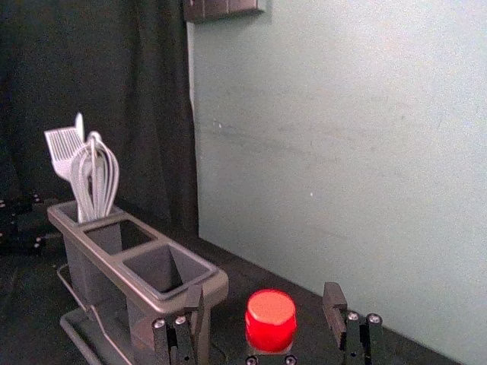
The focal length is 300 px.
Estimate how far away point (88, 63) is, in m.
0.79
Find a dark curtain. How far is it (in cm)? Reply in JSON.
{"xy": [92, 76], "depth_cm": 80.4}
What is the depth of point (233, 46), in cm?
81.4
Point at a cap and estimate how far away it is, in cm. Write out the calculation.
Pixel: (272, 318)
Edge pixels: (245, 321), (297, 321)
Size in pixels = 297 - 245 = 52 px
True size ≈ 3.1 cm
Distance from the camera = focal length * true size / size in pixels = 300 * 3.1 / 52 = 17.9 cm
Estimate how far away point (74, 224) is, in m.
0.29
